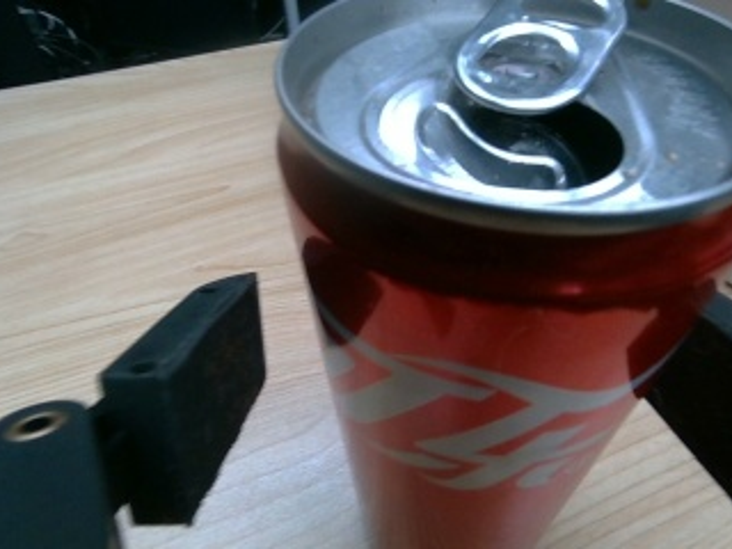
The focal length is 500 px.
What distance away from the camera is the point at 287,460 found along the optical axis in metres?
0.174

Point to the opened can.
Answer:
[522,309]

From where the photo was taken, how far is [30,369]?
0.206 metres

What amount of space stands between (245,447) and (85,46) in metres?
1.556

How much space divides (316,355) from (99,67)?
152.4 cm

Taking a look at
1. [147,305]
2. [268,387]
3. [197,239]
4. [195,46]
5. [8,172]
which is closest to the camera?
[268,387]

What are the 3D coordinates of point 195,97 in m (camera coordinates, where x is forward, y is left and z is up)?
(0.342, 0.114, 0.119)

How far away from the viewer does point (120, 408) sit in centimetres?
6.6

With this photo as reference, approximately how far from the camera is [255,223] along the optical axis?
256 millimetres

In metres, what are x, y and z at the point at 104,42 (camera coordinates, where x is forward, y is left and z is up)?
(1.468, 0.748, 0.665)

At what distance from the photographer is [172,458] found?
68 mm

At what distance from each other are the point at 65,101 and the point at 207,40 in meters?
1.285

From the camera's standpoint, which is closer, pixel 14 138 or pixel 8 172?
pixel 8 172

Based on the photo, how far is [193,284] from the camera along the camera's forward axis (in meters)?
0.231

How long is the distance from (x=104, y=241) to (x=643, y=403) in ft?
0.829

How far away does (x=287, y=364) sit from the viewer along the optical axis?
0.200 meters

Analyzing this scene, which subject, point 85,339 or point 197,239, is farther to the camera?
point 197,239

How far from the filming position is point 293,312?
0.217 m
